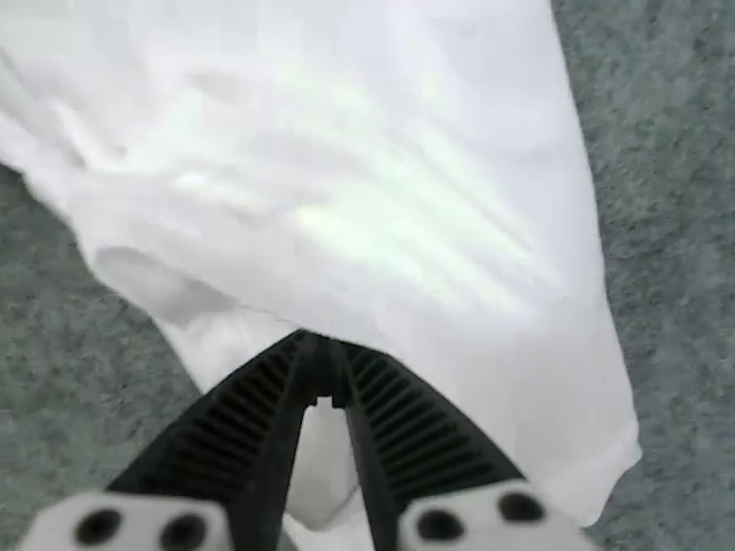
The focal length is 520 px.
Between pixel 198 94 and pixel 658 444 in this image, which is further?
pixel 658 444

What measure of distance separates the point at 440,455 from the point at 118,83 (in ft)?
0.377

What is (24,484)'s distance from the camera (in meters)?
0.176

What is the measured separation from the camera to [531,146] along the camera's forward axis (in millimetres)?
139

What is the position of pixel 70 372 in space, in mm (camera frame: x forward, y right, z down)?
(162, -90, 32)

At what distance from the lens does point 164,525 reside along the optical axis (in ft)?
0.236

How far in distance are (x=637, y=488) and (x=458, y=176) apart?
0.143 metres

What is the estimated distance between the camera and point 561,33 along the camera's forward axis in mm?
135

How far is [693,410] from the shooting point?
0.599 feet

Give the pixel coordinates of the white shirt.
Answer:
(379, 195)

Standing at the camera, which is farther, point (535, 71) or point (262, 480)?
point (535, 71)

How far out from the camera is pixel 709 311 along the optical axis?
16.8 cm

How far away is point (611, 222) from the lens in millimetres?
155

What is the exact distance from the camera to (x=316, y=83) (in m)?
0.132

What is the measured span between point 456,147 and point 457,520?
0.092 m

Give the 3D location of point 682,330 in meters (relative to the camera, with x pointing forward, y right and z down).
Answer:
(0.170, 0.105, 0.020)

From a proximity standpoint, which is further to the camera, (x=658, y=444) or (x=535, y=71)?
(x=658, y=444)
